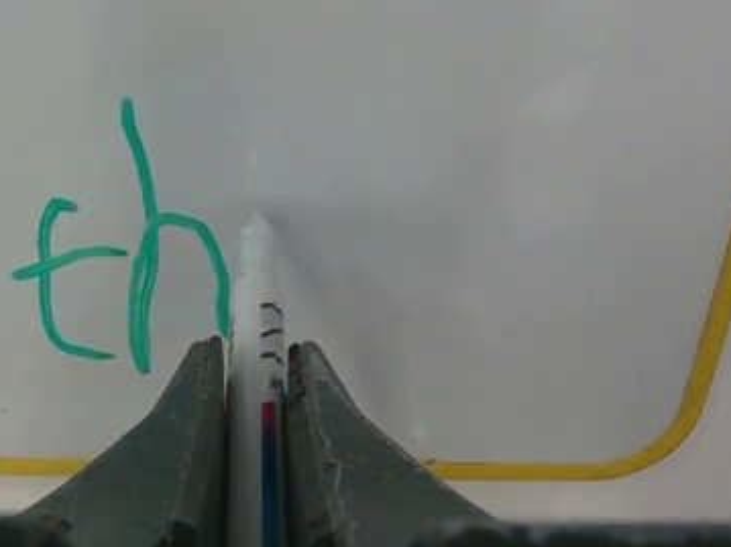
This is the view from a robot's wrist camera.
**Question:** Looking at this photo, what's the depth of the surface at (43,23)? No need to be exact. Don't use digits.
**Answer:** eighteen centimetres

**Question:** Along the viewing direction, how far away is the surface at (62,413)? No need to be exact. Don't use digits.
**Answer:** twenty-three centimetres

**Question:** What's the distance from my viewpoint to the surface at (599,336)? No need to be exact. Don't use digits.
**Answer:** twenty-three centimetres

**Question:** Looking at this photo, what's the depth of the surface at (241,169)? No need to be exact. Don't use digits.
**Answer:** twenty centimetres

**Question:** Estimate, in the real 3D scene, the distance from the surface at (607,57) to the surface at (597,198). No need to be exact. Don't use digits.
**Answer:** three centimetres

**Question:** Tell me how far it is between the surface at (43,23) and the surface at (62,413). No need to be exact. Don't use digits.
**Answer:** eleven centimetres

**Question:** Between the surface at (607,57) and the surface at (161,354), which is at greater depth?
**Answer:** the surface at (161,354)

